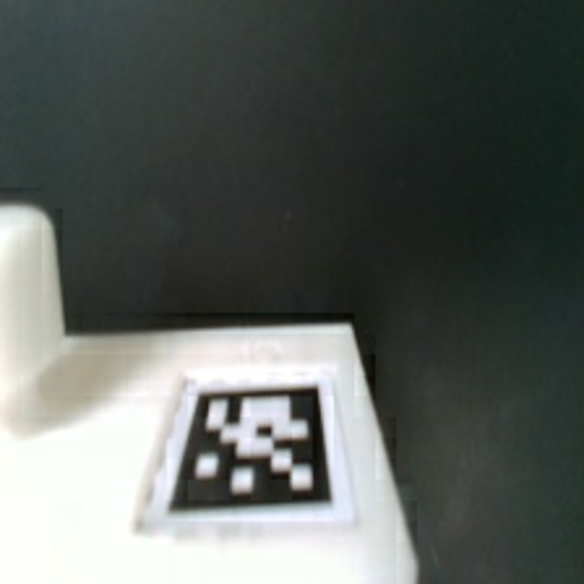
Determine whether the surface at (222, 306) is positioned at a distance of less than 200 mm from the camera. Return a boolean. True
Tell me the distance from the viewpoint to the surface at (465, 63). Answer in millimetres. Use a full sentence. The surface at (465, 63) has a depth from the camera of 88 mm.
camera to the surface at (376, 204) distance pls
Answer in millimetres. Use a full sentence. The estimated depth of the surface at (376, 204) from the camera is 93 mm.
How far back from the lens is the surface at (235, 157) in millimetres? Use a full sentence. By my estimate, the surface at (235, 157) is 91 mm from the camera.
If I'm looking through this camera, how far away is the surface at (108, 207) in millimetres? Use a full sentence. The depth at the surface at (108, 207) is 92 mm.
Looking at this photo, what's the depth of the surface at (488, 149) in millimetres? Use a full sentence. The depth at the surface at (488, 149) is 91 mm.
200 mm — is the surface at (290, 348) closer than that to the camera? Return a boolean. True
